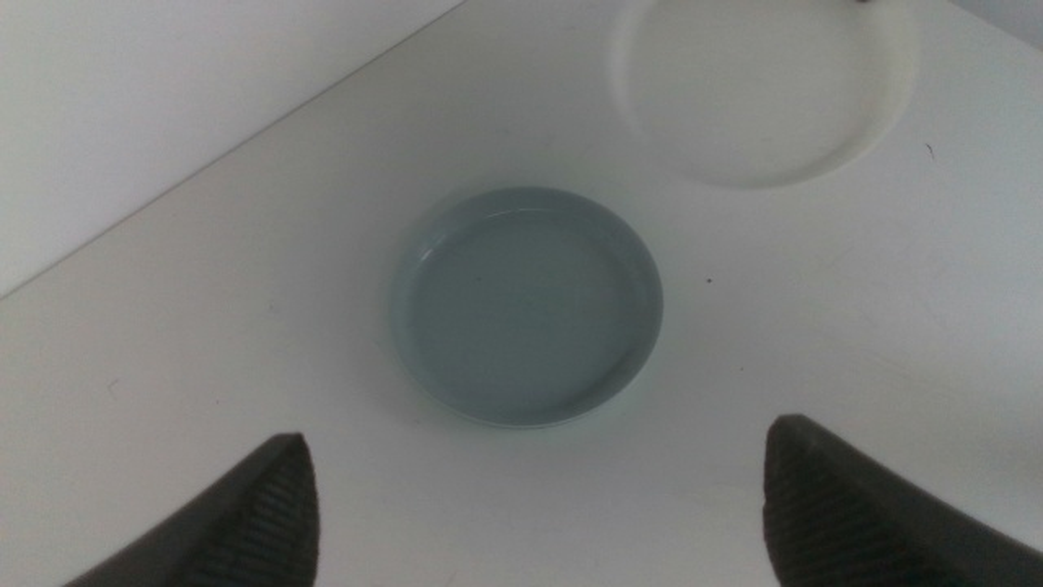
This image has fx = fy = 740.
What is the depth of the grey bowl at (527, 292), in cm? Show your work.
Actual size ≈ 19.1 cm
Edges: (391, 307), (660, 307)
Apparent size = 660 − 391 = 269 px
Depth = focal length × actual size ÷ apparent size = 740 × 19.1 ÷ 269 = 52.5 cm
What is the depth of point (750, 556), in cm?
42.9
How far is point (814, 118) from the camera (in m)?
0.604
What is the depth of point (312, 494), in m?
0.117
